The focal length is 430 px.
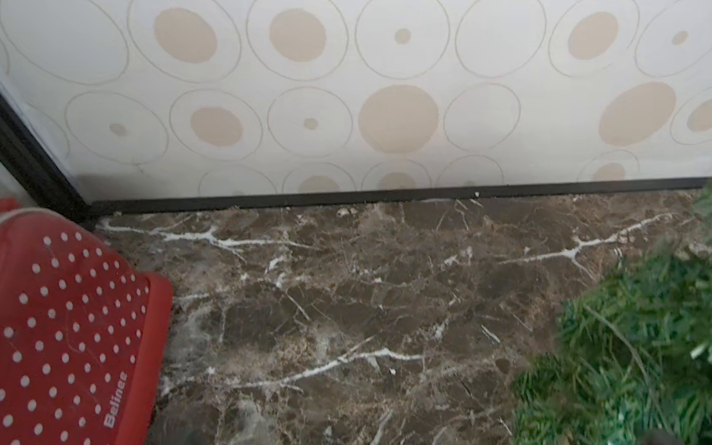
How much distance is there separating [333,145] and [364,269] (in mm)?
161

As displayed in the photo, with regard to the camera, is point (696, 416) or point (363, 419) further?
point (363, 419)

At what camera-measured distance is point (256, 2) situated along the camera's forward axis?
0.439m

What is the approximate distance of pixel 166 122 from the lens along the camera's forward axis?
553 mm

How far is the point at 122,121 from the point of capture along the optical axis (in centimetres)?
55.0

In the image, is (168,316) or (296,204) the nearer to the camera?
(168,316)

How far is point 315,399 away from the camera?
457mm

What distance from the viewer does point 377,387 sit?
1.504 ft

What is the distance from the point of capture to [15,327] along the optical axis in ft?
1.117

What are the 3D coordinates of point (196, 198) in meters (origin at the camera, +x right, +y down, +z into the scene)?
(-0.215, -0.033, 0.641)

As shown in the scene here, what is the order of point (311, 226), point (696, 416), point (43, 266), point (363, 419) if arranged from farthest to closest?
1. point (311, 226)
2. point (363, 419)
3. point (43, 266)
4. point (696, 416)

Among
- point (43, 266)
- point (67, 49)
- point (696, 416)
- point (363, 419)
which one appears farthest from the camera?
point (67, 49)

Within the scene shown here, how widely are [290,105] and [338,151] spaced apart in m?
0.088

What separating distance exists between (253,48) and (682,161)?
641mm

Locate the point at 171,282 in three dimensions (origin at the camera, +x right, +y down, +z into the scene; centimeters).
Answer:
(-21.0, 6.5, 54.5)

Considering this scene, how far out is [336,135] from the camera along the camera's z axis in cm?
57.0

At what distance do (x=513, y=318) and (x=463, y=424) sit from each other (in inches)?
5.12

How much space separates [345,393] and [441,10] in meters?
0.389

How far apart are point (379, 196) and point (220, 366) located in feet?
0.926

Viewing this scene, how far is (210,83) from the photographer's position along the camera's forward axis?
51.2 cm

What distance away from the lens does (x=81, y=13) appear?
44.9 centimetres

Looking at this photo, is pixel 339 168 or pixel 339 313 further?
pixel 339 168

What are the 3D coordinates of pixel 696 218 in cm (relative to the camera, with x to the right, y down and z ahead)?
(49.3, -0.5, 55.7)
